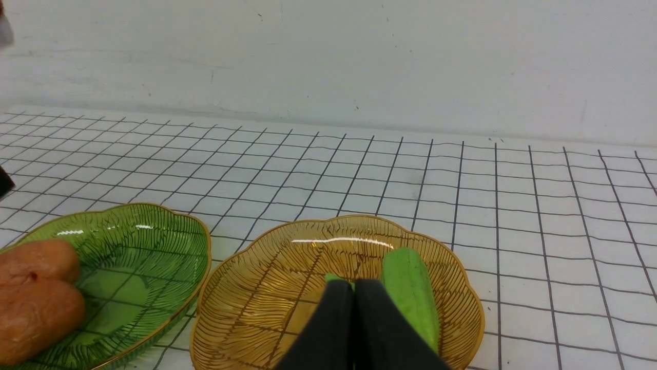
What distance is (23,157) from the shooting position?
2.502ft

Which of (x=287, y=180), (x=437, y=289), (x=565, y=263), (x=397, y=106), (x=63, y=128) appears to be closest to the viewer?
(x=437, y=289)

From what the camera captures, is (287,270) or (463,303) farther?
(287,270)

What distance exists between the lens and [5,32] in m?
0.86

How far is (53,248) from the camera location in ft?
1.51

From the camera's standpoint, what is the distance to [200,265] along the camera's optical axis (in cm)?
48.6

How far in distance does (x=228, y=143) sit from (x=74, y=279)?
0.35 meters

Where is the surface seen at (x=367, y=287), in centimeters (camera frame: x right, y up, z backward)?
(0.7, -2.2, -10.9)

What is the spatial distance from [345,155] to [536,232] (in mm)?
303

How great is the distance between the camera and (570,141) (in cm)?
71.3

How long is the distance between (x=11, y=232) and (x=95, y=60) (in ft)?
1.26

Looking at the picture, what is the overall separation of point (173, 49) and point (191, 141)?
159mm

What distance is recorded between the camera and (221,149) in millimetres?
754

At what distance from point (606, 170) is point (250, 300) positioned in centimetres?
51.0

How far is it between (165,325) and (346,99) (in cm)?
48.1

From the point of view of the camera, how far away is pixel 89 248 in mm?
539

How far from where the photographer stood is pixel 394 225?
50.2cm

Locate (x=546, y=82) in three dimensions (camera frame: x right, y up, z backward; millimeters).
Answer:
(298, 158, -669)

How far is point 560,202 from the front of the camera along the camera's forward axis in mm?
585

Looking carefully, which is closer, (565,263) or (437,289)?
(437,289)

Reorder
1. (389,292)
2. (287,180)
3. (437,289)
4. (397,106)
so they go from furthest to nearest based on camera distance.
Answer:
(397,106), (287,180), (437,289), (389,292)

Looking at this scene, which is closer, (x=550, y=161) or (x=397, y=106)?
(x=550, y=161)

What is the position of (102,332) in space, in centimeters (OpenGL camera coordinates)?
(-22.4, -13.2, -44.4)
